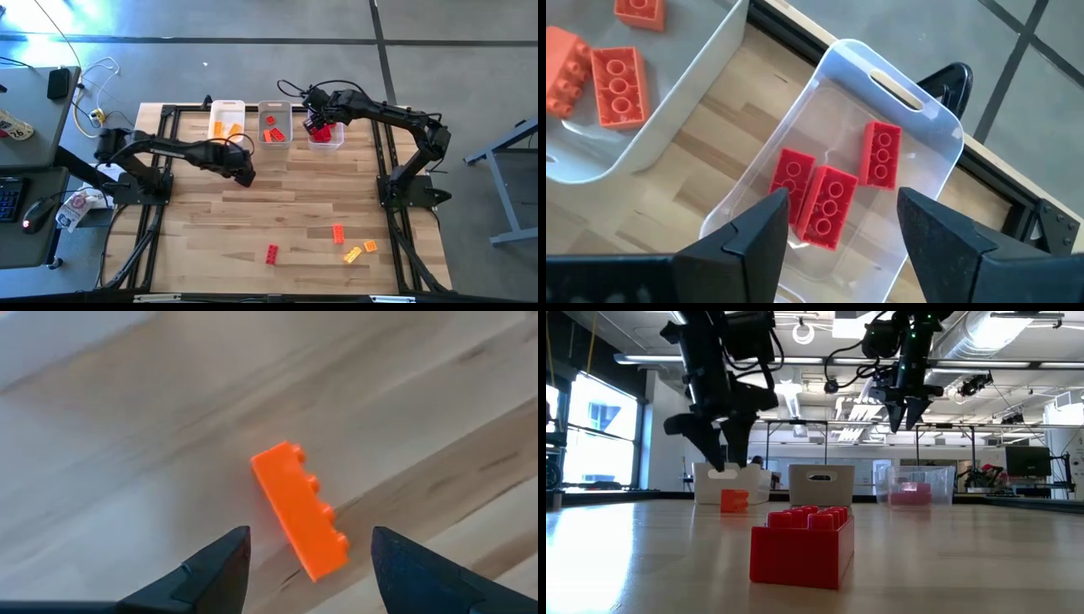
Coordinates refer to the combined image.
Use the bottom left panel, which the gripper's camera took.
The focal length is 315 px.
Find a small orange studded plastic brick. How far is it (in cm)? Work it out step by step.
Pixel: (300, 509)
Opposite edges: (271, 448), (334, 571)
Size in pixels = √((334 - 271)² + (571 - 448)²) = 138 px
Physical size ≈ 6.4 cm
Distance = focal length · physical size / size in pixels = 315 · 6.4 / 138 = 14.6 cm
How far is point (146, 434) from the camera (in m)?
0.16
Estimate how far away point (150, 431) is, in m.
0.16
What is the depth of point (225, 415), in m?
0.17
